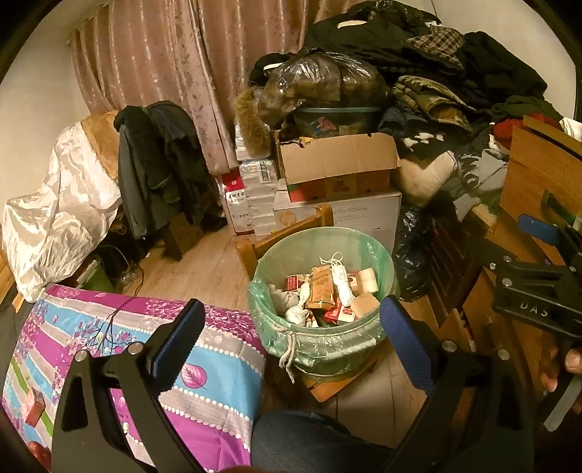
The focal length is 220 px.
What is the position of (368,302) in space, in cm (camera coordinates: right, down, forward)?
(13.8, 11.4, 38.6)

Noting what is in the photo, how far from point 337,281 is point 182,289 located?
1066 millimetres

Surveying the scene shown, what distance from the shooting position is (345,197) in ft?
2.642

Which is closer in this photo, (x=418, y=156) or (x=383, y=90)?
(x=383, y=90)

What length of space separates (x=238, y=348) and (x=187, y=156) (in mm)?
1123

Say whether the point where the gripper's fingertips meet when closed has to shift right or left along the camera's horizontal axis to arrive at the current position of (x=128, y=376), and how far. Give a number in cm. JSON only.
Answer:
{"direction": "left", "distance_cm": 5.6}

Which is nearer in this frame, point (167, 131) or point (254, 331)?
point (254, 331)

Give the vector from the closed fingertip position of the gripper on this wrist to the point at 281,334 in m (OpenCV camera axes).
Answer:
(-0.017, 0.099, 0.169)

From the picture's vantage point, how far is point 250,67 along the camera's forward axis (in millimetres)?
1007

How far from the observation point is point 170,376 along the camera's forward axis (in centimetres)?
6.7

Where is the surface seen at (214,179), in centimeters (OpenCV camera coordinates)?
(-53.3, -41.2, 139.7)

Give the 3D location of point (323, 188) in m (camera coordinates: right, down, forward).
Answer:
(0.112, -0.195, 0.809)

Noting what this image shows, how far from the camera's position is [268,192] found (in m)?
1.087

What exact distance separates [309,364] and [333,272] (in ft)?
0.651

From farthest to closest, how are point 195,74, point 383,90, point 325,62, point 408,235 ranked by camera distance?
point 195,74 > point 408,235 > point 383,90 > point 325,62

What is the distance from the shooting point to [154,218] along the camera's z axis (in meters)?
1.080

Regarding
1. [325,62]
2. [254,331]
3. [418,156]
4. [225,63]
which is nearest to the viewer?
[254,331]

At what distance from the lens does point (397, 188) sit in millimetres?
822

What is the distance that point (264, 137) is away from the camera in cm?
92.9

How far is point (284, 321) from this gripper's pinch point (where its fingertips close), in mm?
185

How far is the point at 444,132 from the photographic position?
56.7cm

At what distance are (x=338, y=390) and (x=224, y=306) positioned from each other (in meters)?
0.764

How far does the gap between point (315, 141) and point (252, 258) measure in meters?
0.434

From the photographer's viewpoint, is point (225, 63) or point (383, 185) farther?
point (225, 63)

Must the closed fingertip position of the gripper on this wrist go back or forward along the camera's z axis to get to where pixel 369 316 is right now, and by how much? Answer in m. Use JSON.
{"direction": "forward", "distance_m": 0.160}

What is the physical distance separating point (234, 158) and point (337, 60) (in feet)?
2.840

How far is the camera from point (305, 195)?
827 millimetres
